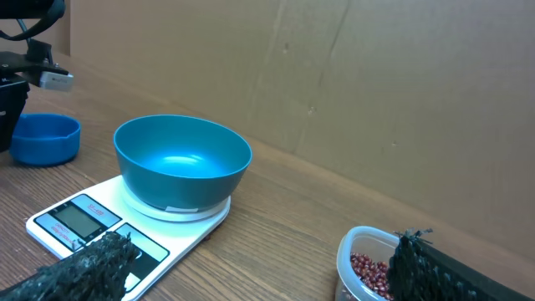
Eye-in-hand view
- What distance separates the white scale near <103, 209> from the camera (inches)? Answer in a sentence.
- Seen from the camera, the white scale lies at a depth of 12.3 inches.
- Looking at this frame, how far are the fingertips from the bright-blue bowl near <185, 157> (inches)? Answer in a sentence.
- The bright-blue bowl near <185, 157> sits 13.5 inches from the gripper's fingertips.
- Give me the side offset to the white scale, measured from the fingertips. Report lengths in inches. Answer in a sentence.
- I need to move sideways to line up with the white scale, and the move is 7.4 inches to the left.
